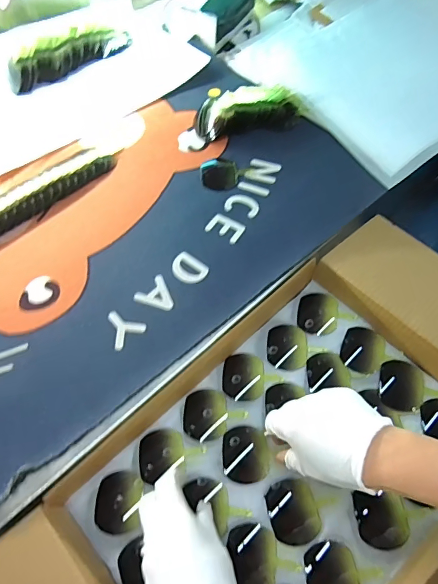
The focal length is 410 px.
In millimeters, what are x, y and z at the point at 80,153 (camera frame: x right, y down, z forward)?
(-192, -192, 562)

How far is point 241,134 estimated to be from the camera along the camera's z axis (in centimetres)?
58.4

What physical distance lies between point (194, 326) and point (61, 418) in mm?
162

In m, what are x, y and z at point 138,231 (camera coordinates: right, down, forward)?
(-0.101, -0.076, 0.509)

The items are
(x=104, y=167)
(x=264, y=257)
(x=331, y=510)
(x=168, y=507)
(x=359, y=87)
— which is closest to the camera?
(x=168, y=507)

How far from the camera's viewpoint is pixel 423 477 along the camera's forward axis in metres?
0.31

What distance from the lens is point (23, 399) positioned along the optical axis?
1.343ft

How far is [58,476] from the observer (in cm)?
38.4

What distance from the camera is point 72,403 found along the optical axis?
407 mm

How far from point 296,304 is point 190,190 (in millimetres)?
206

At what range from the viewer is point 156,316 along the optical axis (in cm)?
45.5

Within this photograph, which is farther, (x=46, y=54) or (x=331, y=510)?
(x=46, y=54)

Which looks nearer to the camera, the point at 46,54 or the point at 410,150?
the point at 410,150

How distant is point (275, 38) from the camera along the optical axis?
683 millimetres

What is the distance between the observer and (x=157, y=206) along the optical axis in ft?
1.73

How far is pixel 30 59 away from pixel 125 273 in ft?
1.32

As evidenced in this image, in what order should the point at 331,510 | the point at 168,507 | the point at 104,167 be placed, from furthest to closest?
the point at 104,167
the point at 331,510
the point at 168,507

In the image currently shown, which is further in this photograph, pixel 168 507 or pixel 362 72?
pixel 362 72

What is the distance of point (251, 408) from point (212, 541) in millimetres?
147

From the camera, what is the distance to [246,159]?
561 mm

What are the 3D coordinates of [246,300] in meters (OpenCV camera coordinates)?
(0.031, 0.009, 0.462)

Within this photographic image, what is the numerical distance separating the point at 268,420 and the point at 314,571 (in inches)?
6.70

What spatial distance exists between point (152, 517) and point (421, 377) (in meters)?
0.33
